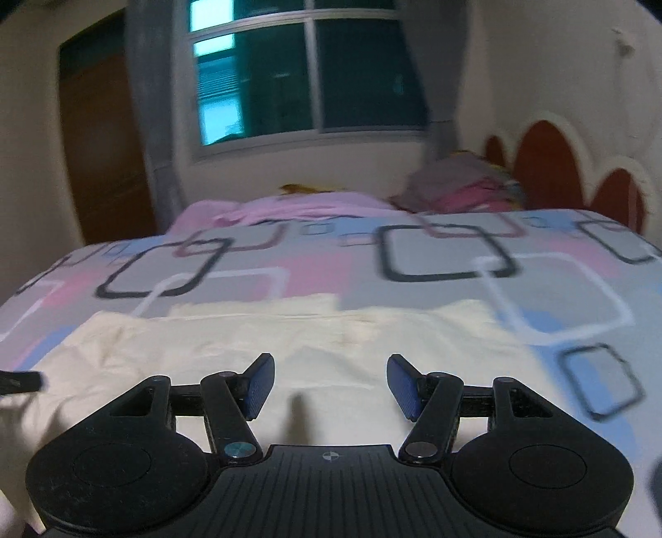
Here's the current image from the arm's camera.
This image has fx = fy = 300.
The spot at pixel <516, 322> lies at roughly 0.4 m from the camera.
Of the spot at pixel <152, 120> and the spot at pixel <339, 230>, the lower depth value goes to the spot at pixel <339, 230>.
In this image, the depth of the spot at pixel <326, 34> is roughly 1.6 m.
